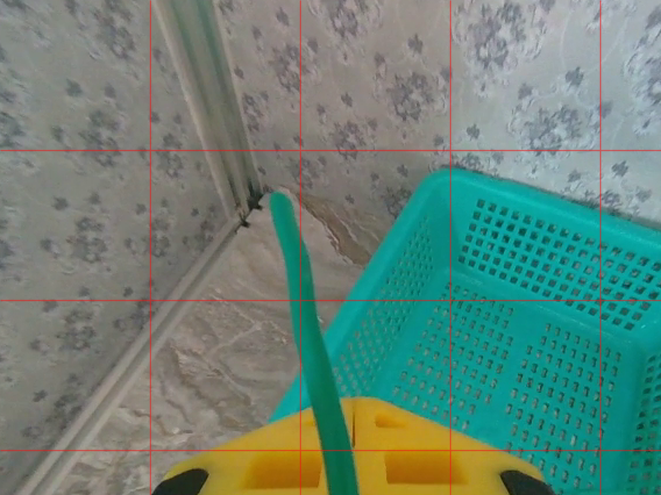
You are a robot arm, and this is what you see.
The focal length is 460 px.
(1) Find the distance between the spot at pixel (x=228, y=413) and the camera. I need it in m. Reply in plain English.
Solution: Close to 0.391 m.
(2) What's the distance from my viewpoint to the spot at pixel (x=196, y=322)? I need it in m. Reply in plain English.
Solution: Roughly 0.448 m from the viewpoint.
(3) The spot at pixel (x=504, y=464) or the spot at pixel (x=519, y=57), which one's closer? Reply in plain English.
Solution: It's the spot at pixel (x=504, y=464).
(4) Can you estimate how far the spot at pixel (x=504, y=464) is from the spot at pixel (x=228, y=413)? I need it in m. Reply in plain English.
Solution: That's roughly 0.364 m.
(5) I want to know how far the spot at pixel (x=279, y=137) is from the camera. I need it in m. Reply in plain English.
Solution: The camera is 0.490 m from the spot at pixel (x=279, y=137).
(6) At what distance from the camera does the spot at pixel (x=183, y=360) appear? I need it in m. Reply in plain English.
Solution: It's roughly 0.424 m from the lens.
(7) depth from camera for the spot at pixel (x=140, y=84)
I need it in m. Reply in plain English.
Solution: I'd say 0.394 m.
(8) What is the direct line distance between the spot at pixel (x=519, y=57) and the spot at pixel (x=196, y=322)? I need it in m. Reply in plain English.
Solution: 0.361 m
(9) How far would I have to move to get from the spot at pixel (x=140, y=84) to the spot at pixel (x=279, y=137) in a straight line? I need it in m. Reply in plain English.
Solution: That's roughly 0.146 m.
